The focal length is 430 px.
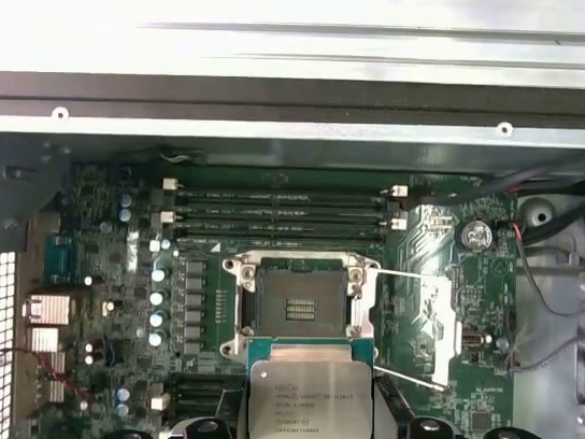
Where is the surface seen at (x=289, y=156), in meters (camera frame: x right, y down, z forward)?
(-0.001, -0.036, 0.243)

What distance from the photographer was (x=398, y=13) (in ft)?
0.990

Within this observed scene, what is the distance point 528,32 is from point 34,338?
1.274ft

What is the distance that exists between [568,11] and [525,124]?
246 millimetres

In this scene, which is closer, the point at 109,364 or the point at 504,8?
the point at 109,364

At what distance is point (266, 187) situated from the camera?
0.277 m

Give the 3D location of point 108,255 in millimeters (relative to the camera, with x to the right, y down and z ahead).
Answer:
(-121, 24, 279)

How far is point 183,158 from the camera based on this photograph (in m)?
0.261

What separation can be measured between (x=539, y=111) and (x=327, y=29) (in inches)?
8.17

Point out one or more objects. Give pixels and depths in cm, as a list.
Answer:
- cpu (309, 410): 14.2 cm

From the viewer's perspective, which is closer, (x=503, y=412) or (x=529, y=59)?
(x=503, y=412)

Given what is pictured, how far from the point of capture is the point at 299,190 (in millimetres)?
278

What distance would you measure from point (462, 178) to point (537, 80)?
10.2 centimetres

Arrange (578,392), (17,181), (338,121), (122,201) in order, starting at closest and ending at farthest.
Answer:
(338,121), (17,181), (122,201), (578,392)

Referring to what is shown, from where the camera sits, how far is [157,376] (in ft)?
0.913

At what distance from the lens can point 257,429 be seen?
0.465 feet

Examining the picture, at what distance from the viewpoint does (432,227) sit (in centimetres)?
28.0

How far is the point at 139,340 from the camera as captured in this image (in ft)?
0.913
